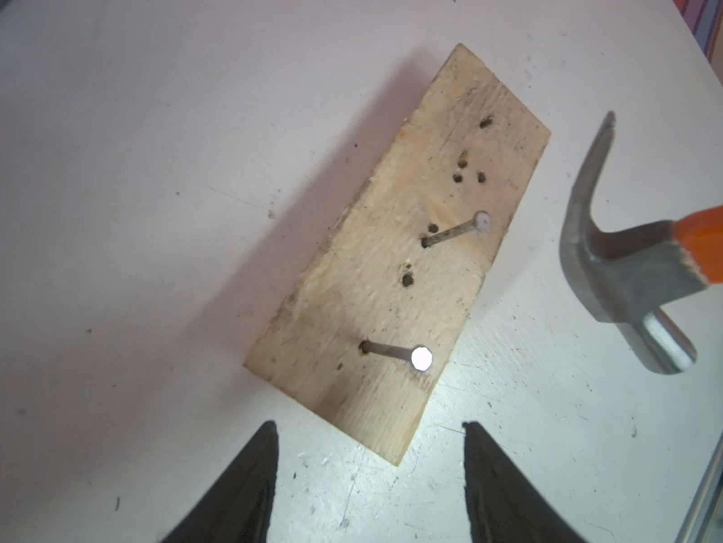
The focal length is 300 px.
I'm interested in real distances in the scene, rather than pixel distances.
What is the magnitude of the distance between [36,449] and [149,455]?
4.2 centimetres

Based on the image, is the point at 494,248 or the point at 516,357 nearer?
the point at 494,248

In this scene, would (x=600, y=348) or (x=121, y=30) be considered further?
(x=600, y=348)

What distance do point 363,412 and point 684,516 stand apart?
0.293 meters

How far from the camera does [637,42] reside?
30.4 cm

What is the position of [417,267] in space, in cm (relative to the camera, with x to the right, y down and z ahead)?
(2.8, -0.2, 15.0)

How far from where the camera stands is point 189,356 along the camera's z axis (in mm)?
151

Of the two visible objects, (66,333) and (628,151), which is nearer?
(66,333)

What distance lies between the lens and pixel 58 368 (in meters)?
0.137

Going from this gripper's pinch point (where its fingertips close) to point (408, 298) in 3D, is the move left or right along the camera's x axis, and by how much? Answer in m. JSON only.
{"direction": "right", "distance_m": 0.020}

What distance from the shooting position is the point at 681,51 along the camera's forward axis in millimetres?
327

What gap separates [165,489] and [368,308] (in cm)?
12.1

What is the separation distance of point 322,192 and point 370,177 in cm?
4.3

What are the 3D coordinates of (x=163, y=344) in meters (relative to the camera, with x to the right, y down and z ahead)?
(-0.095, 0.033, 0.149)

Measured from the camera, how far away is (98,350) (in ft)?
0.464

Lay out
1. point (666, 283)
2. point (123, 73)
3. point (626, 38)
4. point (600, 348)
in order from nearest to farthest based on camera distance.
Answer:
1. point (666, 283)
2. point (123, 73)
3. point (600, 348)
4. point (626, 38)

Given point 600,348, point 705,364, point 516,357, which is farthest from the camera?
point 705,364

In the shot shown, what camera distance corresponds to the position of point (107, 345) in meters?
0.143

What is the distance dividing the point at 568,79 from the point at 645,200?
0.126 meters

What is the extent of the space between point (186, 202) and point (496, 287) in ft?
0.647

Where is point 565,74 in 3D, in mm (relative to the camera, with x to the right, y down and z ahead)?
(182, -164, 263)

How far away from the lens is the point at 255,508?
7.9 cm

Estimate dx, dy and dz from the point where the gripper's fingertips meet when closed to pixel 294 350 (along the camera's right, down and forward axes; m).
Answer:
(-0.030, -0.018, 0.032)

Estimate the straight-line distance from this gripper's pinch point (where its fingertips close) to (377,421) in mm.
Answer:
40

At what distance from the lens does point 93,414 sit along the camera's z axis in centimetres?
13.8

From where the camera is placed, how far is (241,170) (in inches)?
6.71

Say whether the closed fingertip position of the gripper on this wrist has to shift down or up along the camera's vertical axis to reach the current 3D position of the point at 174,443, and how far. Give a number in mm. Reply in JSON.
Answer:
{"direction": "down", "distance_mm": 26}
